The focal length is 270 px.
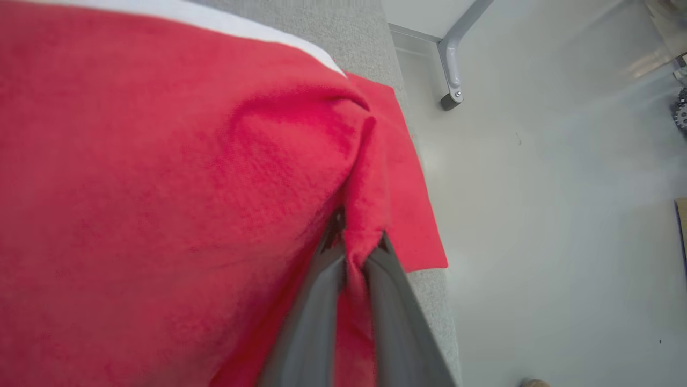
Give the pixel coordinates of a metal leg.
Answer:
(453, 70)

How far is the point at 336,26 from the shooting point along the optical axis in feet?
0.734

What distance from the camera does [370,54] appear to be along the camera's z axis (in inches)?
9.15

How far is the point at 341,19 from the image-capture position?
230 millimetres

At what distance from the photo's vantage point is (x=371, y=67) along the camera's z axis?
22.6 centimetres

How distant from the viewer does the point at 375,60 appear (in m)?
0.233

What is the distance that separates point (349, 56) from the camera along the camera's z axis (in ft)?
0.718

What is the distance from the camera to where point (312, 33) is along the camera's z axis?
0.681 ft
